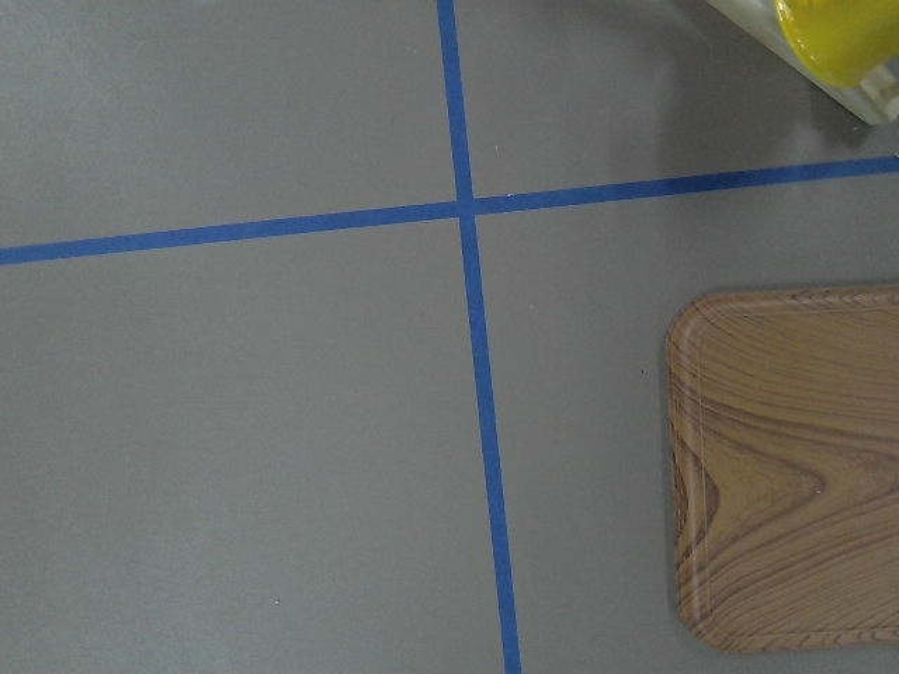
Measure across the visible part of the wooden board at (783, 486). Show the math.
Real size ~ 21.9 cm
Edge pixels: (783, 292), (783, 648)
Size in pixels = 648 - 292 = 356 px
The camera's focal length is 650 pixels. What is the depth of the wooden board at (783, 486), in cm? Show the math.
Depth = focal length * real size / size in pixels = 650 * 21.9 / 356 = 40.0 cm
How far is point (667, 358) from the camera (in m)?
0.403
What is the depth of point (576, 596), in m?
0.414
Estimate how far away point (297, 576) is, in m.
0.418
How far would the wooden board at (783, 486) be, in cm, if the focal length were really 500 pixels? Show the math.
Depth = focal length * real size / size in pixels = 500 * 21.9 / 356 = 30.8 cm
